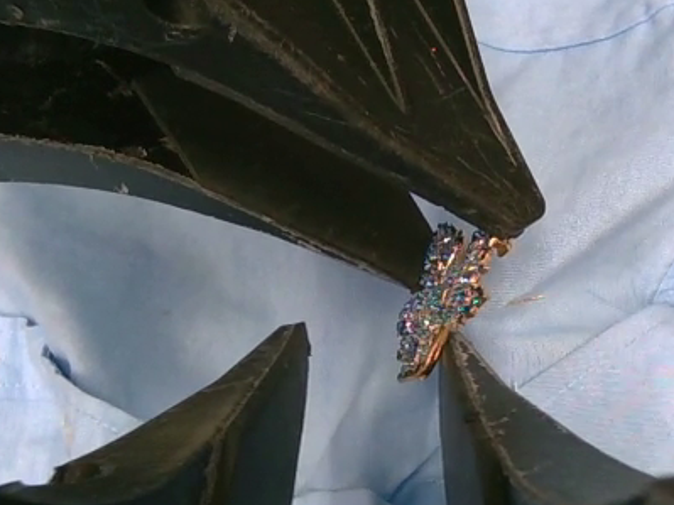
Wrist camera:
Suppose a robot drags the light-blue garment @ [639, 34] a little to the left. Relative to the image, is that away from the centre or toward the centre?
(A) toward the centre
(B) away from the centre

(A) toward the centre

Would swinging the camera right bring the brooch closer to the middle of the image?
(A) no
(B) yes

(B) yes

